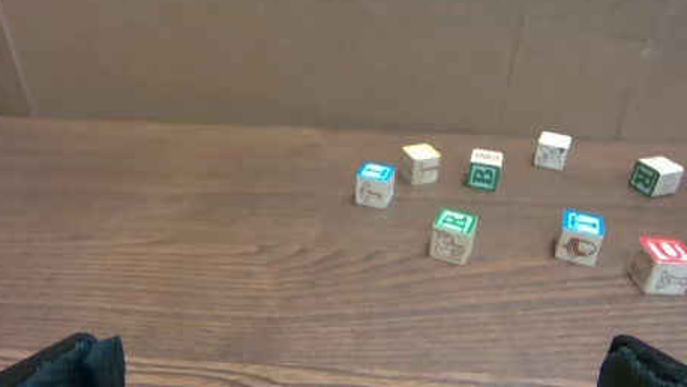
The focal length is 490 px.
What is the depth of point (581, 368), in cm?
30.0
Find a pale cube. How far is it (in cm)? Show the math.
Pixel: (663, 264)
Endpoints: (661, 293), (666, 239)
Size in pixels = √((666 − 661)² + (293 − 239)²) = 54 px
True size ≈ 4.0 cm
Depth = focal length × true size ÷ size in pixels = 490 × 4.0 ÷ 54 = 36.3 cm
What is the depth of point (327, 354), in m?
0.308
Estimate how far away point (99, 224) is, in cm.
43.1
